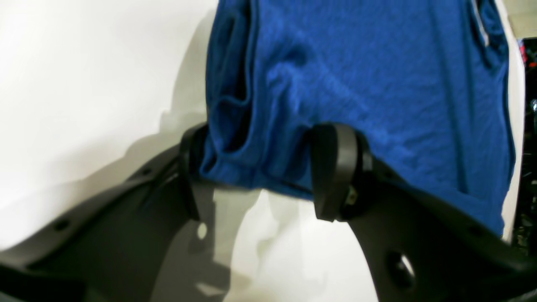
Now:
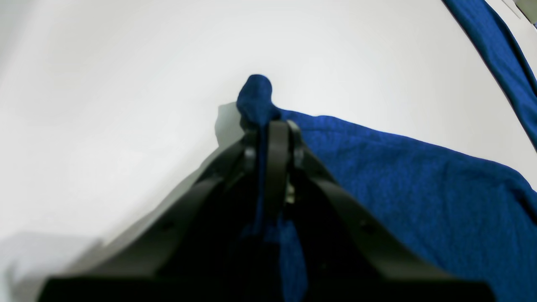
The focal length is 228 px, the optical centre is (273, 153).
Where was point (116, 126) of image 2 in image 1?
out of view
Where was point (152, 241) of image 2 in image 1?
on the gripper
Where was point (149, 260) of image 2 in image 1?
on the gripper
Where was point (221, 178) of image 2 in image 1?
on the gripper
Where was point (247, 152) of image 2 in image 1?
moved
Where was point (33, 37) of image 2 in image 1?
out of view
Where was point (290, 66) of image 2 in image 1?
out of view
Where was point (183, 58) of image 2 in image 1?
out of view
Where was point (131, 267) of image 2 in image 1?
on the gripper
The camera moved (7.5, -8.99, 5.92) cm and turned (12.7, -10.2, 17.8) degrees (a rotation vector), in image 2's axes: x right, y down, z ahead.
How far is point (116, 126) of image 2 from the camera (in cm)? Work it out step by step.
Match in image 1: out of view, so can't triangulate
Depth ≈ 10.7 cm
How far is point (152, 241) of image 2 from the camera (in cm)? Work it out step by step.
Match in image 1: it moves with the camera, so can't triangulate
Depth ≈ 5.6 cm
